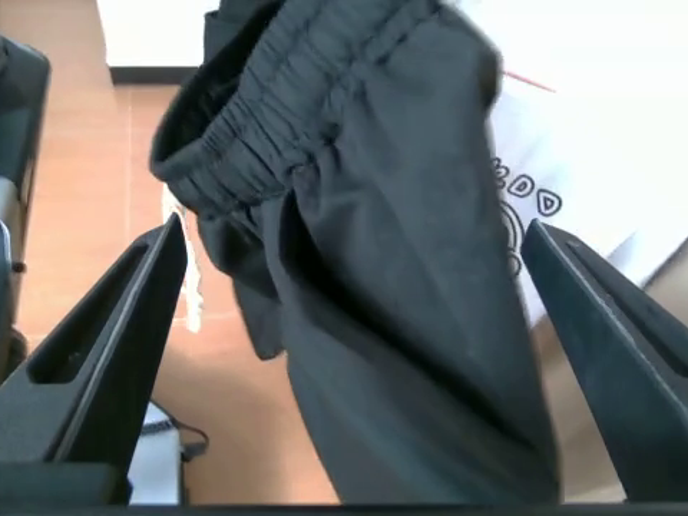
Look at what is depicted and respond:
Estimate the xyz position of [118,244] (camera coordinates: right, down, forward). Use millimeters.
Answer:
(-715, -43, 1418)

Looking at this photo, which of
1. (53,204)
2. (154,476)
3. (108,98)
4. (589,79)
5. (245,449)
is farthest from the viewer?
(108,98)

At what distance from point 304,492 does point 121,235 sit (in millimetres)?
949

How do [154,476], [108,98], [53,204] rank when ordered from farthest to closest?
[108,98] > [53,204] > [154,476]

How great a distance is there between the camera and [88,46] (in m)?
1.95

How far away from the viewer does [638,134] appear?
0.51m

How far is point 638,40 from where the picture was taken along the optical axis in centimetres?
45.8

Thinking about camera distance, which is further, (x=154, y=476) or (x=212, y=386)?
(x=212, y=386)

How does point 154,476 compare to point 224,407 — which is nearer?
point 154,476

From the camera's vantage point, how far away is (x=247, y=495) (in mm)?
1087

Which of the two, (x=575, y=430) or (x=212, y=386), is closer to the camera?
(x=575, y=430)

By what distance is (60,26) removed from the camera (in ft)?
6.40

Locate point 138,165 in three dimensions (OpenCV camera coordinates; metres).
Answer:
(-0.747, -0.335, 1.629)

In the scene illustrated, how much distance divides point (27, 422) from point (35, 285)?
147.2 centimetres

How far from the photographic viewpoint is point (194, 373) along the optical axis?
4.073ft

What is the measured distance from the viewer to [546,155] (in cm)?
55.5

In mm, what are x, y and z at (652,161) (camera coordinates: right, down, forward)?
(337, -106, 516)

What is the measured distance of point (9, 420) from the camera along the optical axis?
0.252 feet

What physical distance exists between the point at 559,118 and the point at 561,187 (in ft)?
0.28

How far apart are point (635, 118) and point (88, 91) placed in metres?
1.93

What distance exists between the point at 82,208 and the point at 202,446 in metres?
0.95

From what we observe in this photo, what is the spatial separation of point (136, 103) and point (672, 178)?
6.091ft

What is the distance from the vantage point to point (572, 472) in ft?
2.66
